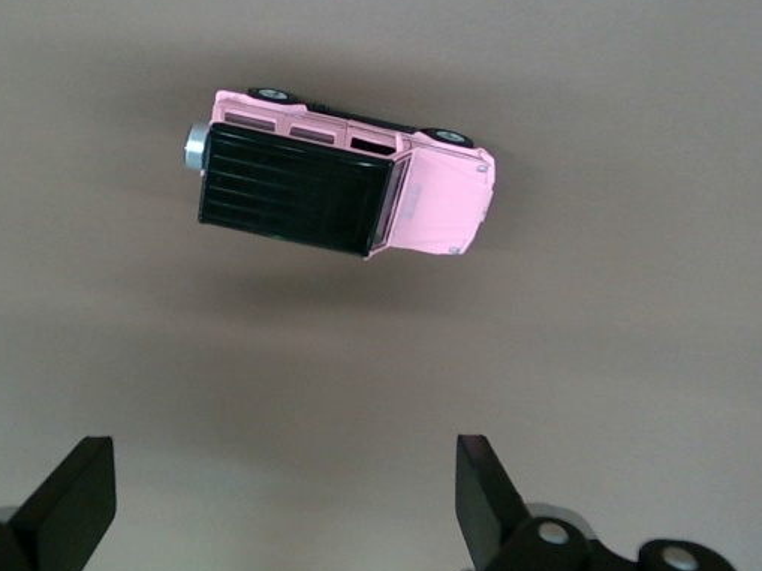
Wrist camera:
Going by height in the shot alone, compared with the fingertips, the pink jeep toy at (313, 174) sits higher.
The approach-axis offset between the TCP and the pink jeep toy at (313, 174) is 68 millimetres.
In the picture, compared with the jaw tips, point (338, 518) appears lower.
